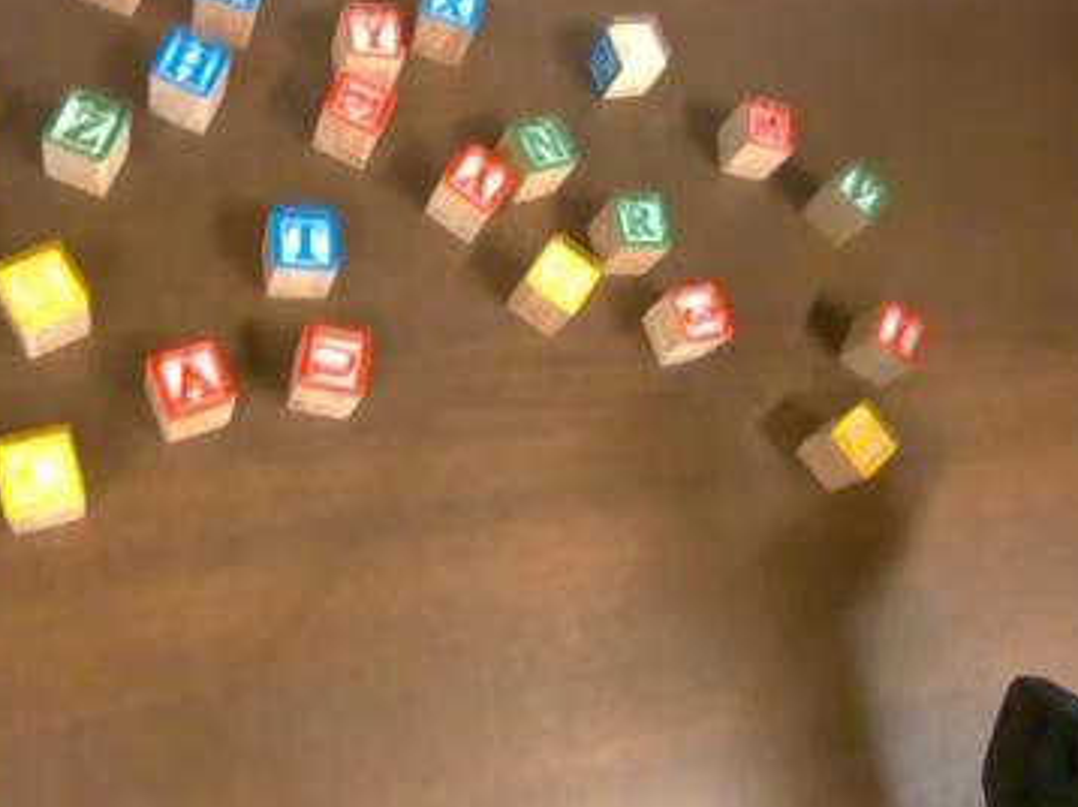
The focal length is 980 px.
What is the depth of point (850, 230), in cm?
58.4
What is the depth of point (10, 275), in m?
0.411
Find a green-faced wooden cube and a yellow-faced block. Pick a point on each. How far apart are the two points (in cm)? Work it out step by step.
Green-faced wooden cube: at (88, 133), depth ≈ 44.2 cm
Yellow-faced block: at (34, 456), depth ≈ 39.0 cm
Offset across the image ≈ 14.4 cm
Depth offset = 44.2 - 39.0 = 5.2 cm
Straight-line distance = √(offset across the image² + depth offset²) = √(14.4² + 5.2²) = 15.3 cm
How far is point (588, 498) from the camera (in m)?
0.492
